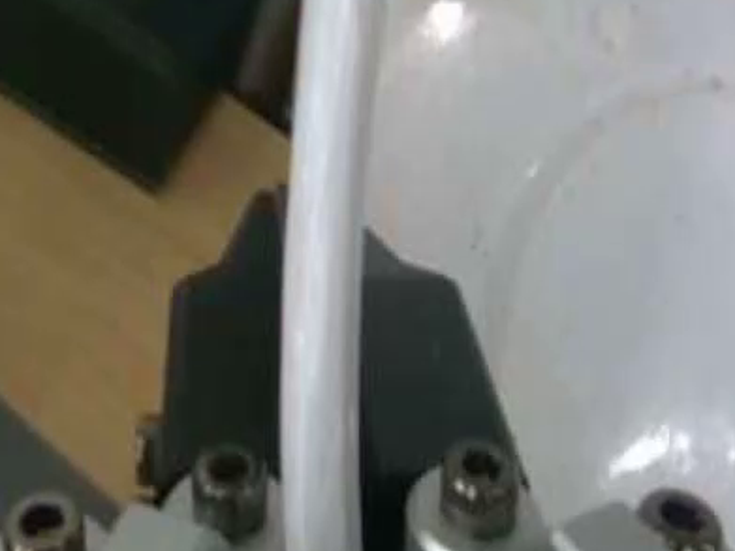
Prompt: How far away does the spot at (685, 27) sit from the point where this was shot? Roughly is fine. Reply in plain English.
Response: I'd estimate 0.19 meters.

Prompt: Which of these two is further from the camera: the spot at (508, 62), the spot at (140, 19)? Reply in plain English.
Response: The spot at (140, 19).

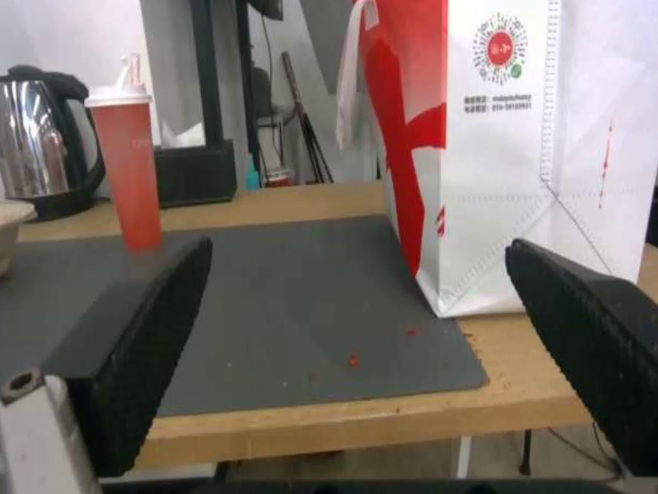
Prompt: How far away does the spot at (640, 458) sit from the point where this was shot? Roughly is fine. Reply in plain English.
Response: I'd estimate 0.08 meters.

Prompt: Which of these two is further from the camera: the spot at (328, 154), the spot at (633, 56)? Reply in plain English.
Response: The spot at (328, 154).

